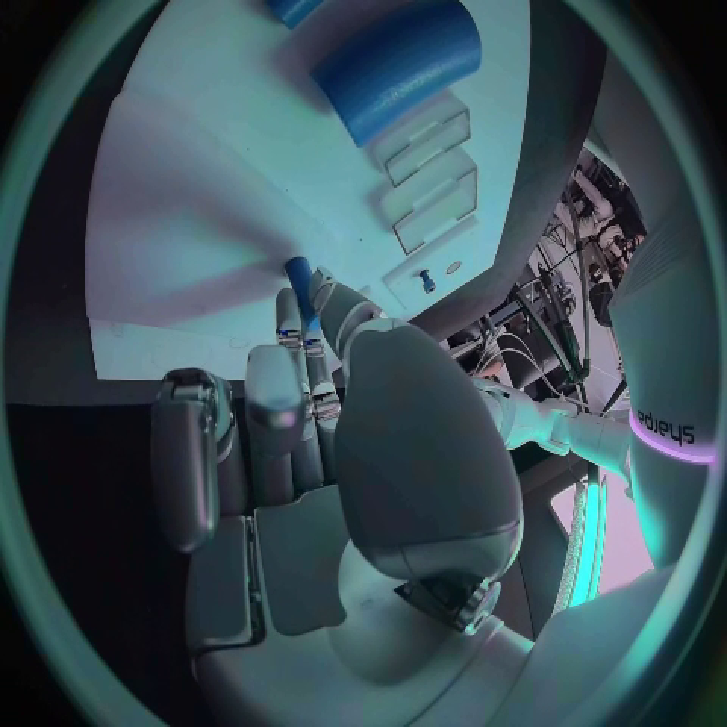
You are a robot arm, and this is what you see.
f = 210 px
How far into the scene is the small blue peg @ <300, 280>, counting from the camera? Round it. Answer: 13 cm
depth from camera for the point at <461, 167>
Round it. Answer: 10 cm
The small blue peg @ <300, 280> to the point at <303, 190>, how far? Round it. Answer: 5 cm
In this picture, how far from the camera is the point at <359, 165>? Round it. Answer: 10 cm
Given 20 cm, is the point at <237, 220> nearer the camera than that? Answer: Yes
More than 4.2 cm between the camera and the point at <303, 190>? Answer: Yes
